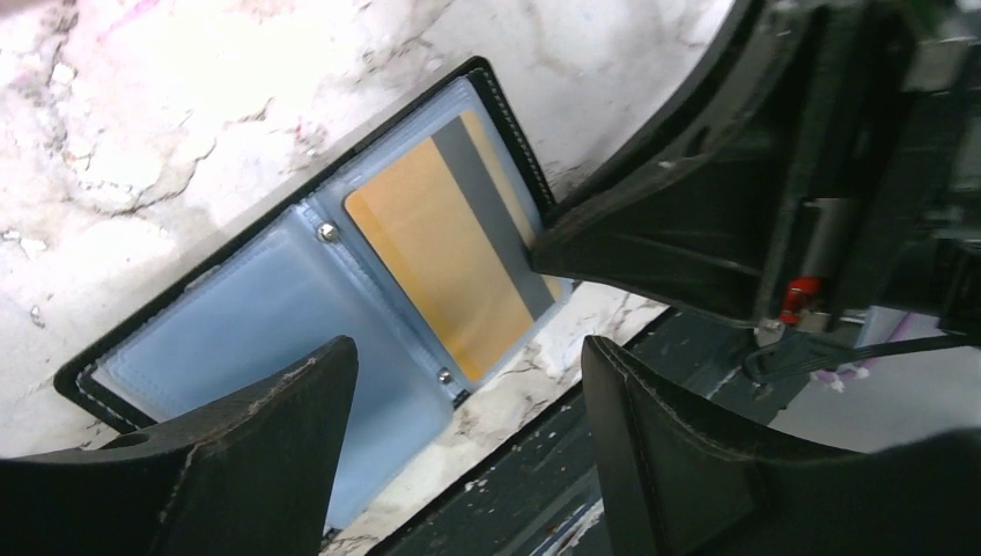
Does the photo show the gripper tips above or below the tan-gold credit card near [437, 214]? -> Below
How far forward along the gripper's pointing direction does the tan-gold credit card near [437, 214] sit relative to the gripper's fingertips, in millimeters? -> About 45 mm
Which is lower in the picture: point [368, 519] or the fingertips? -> Point [368, 519]
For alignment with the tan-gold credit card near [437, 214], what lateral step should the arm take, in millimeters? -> 12 mm left
